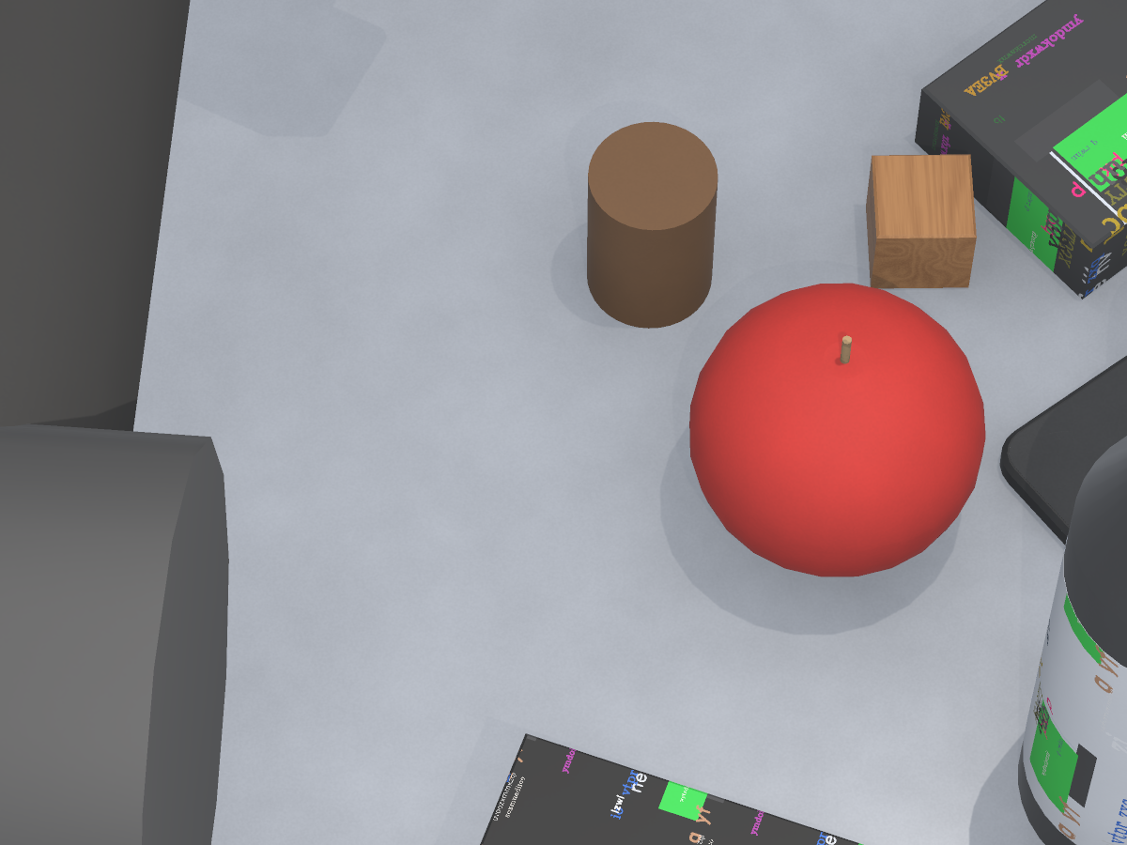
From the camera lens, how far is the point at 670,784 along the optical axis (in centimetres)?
105.8

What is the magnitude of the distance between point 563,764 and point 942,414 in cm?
14.7

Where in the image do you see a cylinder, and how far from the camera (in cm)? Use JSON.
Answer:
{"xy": [651, 224], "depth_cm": 116.6}

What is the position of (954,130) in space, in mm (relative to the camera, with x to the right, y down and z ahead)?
(113, -84, 1217)

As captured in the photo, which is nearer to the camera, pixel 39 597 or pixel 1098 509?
pixel 39 597

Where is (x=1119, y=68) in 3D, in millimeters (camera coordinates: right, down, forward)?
(161, -103, 1222)

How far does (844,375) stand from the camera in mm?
1116

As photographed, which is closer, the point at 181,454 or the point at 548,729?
the point at 181,454

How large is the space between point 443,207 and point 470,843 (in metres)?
0.20

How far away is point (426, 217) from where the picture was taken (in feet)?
4.03

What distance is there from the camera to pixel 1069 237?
1.20 m

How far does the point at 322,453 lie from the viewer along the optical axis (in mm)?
1189

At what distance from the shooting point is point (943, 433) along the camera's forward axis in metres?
1.12

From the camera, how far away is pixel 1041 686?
1084 millimetres

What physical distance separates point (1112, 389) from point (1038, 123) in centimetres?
8.2

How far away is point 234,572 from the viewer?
117.0 centimetres

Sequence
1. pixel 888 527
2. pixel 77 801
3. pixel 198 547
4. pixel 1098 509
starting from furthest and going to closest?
pixel 888 527
pixel 1098 509
pixel 198 547
pixel 77 801

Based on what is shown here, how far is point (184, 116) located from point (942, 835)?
0.32 meters
